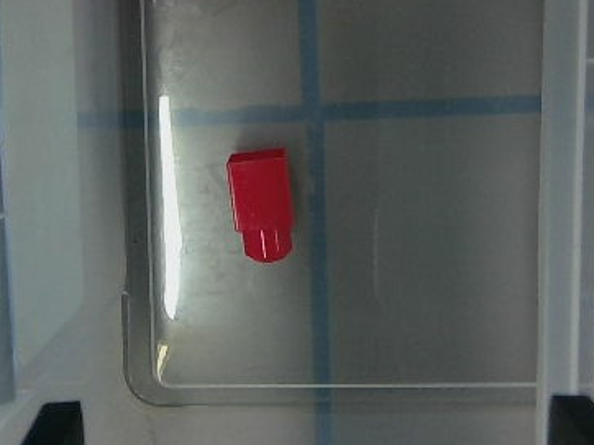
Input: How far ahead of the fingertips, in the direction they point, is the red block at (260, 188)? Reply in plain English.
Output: Approximately 0.236 m.
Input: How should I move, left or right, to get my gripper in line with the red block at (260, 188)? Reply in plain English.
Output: Should be left.
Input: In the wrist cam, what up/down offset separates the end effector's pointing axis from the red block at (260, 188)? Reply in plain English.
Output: Target offset 0.006 m up.
